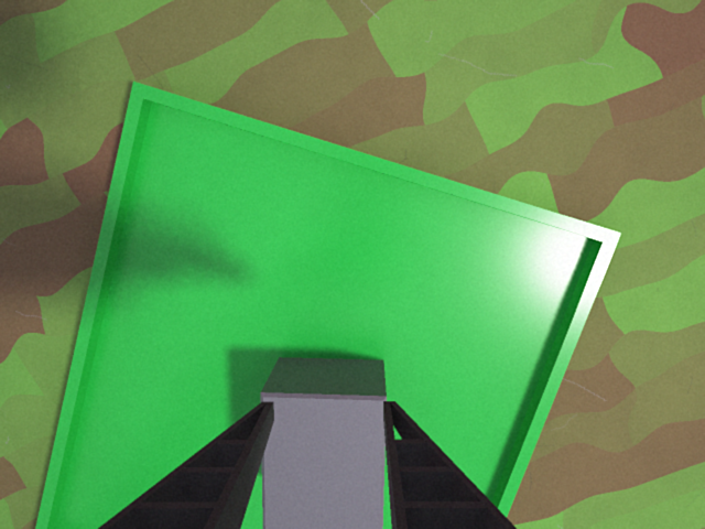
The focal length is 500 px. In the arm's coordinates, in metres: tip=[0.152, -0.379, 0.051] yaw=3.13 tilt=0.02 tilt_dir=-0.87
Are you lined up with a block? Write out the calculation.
Block: at (325, 444)
Spot straight below the gripper: (347, 308)
Offset right in the picture ~ -0.007 m
Offset up in the picture ~ -0.046 m
Picture right, in the arm's axes = (cos(yaw), sin(yaw)) = (cos(3.13), sin(3.13)) = (-1.000, 0.012)
Picture up, in the arm's axes = (-sin(yaw), cos(yaw)) = (-0.012, -1.000)
Move = offset right * picture right + offset up * picture up = -0.007 * (-1.000, 0.012) + (-0.046) * (-0.012, -1.000) = (0.008, 0.046) m
New position = tip + move = (0.152, -0.379) + (0.008, 0.046) = (0.160, -0.333) m
Length of the move = sqrt(0.008**2 + 0.046**2) = 0.047 m
Lined up (within 0.02 m)? 0.047 >= 0.02, so no
